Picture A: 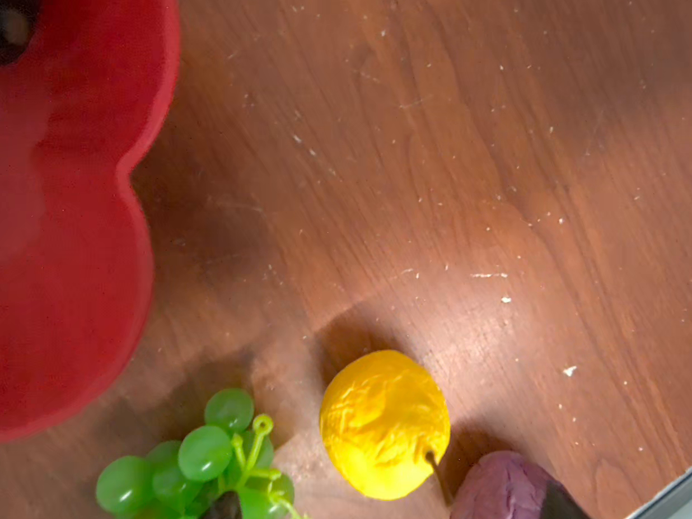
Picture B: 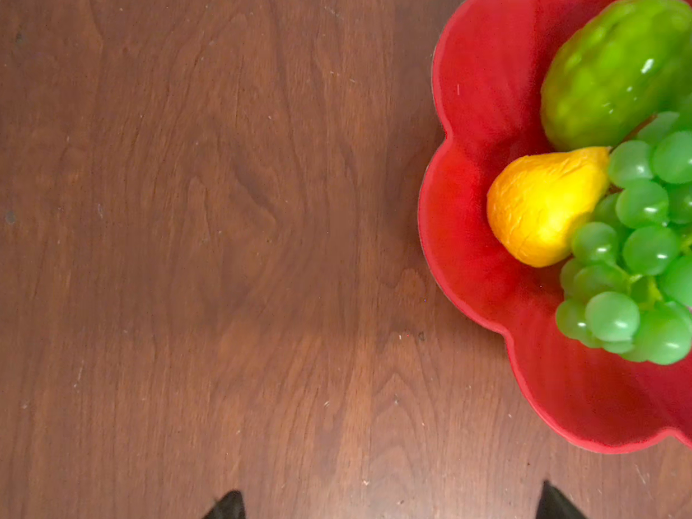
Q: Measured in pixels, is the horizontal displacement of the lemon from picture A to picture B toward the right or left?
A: Right.
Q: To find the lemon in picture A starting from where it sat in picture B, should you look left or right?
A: Left.
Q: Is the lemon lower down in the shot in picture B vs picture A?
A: No.
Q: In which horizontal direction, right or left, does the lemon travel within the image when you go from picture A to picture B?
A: Right.
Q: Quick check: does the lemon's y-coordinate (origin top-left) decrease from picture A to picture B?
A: Yes.
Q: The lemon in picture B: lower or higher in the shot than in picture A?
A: Higher.
